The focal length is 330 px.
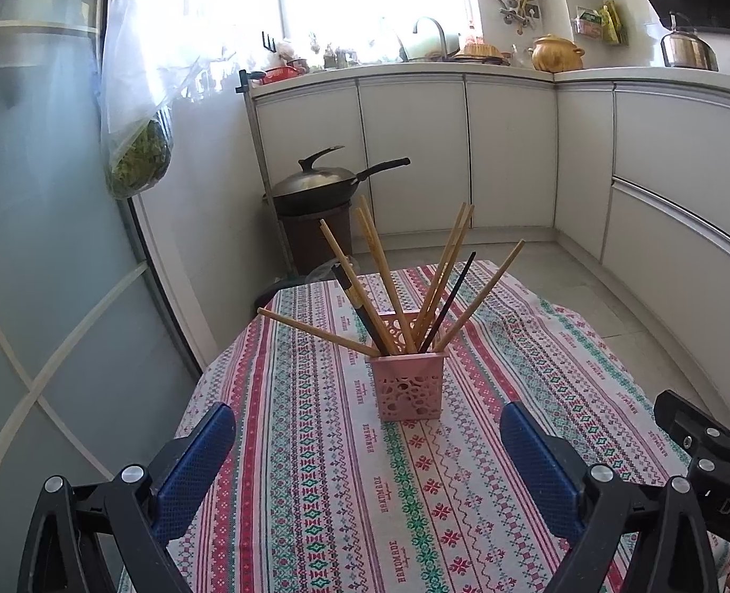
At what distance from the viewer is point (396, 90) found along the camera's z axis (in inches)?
40.68

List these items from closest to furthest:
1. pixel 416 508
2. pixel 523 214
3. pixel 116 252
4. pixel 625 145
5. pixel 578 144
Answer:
pixel 416 508, pixel 116 252, pixel 625 145, pixel 578 144, pixel 523 214

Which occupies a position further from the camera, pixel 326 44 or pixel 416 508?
pixel 326 44

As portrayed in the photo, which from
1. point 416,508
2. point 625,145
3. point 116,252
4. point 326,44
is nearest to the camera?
point 416,508

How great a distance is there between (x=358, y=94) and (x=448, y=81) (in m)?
0.34

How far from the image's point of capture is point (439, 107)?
105.9cm

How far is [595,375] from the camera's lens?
0.34m

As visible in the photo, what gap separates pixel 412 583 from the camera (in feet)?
0.60

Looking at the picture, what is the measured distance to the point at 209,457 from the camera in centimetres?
8.7

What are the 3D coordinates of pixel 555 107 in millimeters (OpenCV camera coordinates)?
(764, -786, 998)

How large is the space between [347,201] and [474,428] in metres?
0.89

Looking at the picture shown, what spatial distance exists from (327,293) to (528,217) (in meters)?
1.08

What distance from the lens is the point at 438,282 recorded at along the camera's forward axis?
330mm

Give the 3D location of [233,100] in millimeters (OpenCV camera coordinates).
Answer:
(-440, -666, 891)

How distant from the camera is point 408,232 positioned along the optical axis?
1.33 meters

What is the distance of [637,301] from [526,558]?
0.95 meters

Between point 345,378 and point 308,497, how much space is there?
0.17 m

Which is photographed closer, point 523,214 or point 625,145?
point 625,145

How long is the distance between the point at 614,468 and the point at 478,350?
0.804ft

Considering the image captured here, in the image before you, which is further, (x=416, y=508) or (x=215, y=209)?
(x=215, y=209)

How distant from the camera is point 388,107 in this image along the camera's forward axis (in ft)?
3.51

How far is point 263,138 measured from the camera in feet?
3.70

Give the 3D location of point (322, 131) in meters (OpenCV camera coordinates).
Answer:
(-0.163, -0.627, 1.120)
